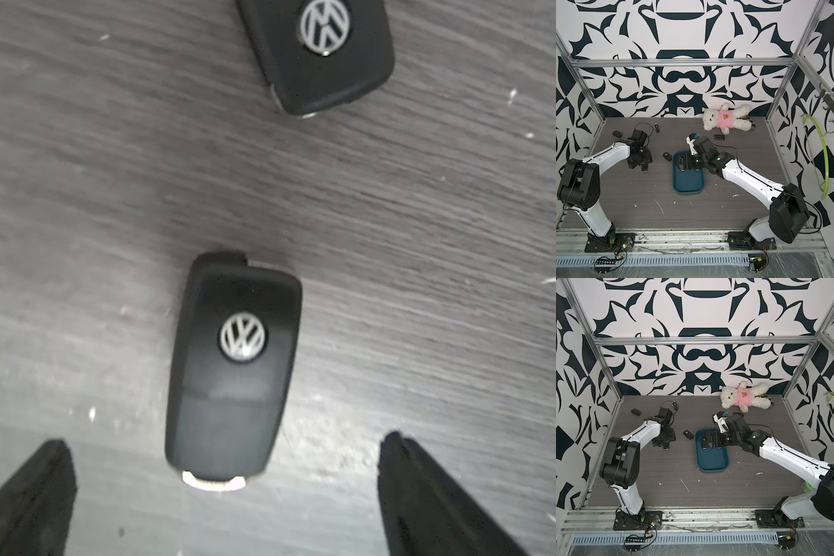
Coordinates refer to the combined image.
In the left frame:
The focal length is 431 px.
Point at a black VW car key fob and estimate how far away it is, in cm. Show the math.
Location: (233, 365)
Edge pixels: (212, 482), (248, 265)
Size in the image = √((248 - 212)² + (482 - 265)²) = 220 px
Physical size ≈ 6.2 cm
Depth = focal length × physical size / size in the image = 431 × 6.2 / 220 = 12.1 cm
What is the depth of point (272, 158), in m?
0.124
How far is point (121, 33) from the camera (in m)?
0.116
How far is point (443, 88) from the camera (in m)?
0.123
